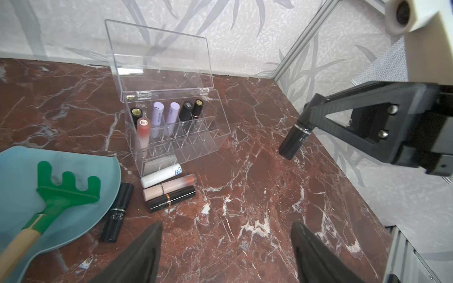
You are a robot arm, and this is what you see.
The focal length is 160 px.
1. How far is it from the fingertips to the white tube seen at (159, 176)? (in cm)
~21.6 cm.
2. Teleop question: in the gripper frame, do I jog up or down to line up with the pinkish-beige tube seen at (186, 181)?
Down.
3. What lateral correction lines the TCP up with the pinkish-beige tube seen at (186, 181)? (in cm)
7.3 cm left.
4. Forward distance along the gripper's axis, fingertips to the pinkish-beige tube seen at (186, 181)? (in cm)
~17.0 cm.
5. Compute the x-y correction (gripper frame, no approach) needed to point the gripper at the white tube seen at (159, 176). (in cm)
11.5 cm left, then 9.0 cm down.
